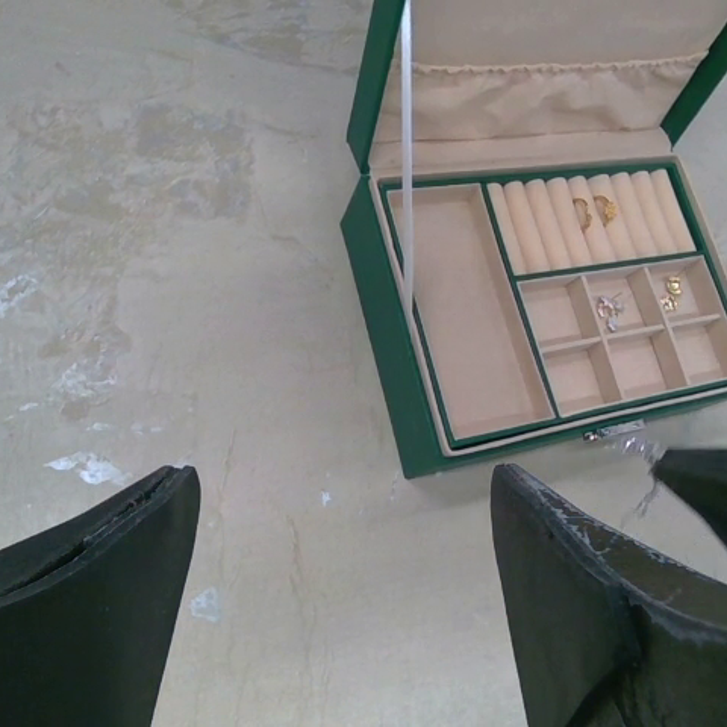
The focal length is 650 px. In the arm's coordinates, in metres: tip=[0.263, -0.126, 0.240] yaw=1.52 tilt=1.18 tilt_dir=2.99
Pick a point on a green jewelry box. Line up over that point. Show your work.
Green jewelry box: at (573, 333)
Where the gripper would land: (255, 549)
Offset right in the image ≈ 0.181 m
Offset up in the image ≈ 0.128 m
Image right, in the arm's axes = (cos(yaw), sin(yaw)) = (cos(1.52), sin(1.52)) = (0.051, 0.999)
Image up, in the arm's axes = (-sin(yaw), cos(yaw)) = (-0.999, 0.051)
Move = offset right · image right + offset up · image up = 0.181 · (0.051, 0.999) + 0.128 · (-0.999, 0.051) = (-0.119, 0.187) m
Target = tip + move = (0.263, -0.126) + (-0.119, 0.187) = (0.144, 0.061) m
Length of the move = √((-0.119)² + 0.187²) = 0.222 m
Lined up before the move (within 0.02 m)? 0.222 ≥ 0.02, so no
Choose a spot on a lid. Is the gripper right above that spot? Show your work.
Lid: at (533, 68)
Where the gripper would land: (255, 549)
Offset right in the image ≈ 0.127 m
Offset up in the image ≈ 0.255 m
Image right, in the arm's axes = (cos(yaw), sin(yaw)) = (cos(1.52), sin(1.52)) = (0.051, 0.999)
Image up, in the arm's axes = (-sin(yaw), cos(yaw)) = (-0.999, 0.051)
Move = offset right · image right + offset up · image up = 0.127 · (0.051, 0.999) + 0.255 · (-0.999, 0.051) = (-0.248, 0.140) m
Target = tip + move = (0.263, -0.126) + (-0.248, 0.140) = (0.015, 0.014) m
Length of the move = √((-0.248)² + 0.140²) = 0.285 m
Lined up (within 0.02 m)? 0.285 ≥ 0.02, so no
